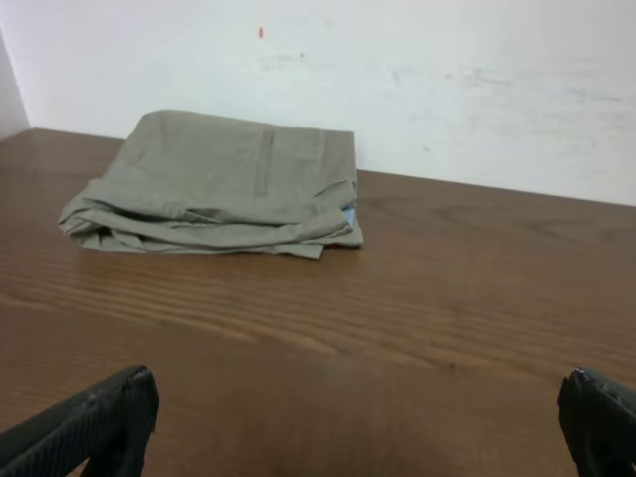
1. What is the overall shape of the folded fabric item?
Roughly rectangular
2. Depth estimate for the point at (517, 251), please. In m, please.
About 0.452m
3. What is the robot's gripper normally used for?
It is normally used for grasping and holding objects.
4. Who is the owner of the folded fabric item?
The photo does not show who owns the folded fabric item.
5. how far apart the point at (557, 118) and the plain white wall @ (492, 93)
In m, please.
About 0.092m
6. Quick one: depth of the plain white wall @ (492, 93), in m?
About 0.527m
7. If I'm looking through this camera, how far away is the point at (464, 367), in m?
About 0.313m
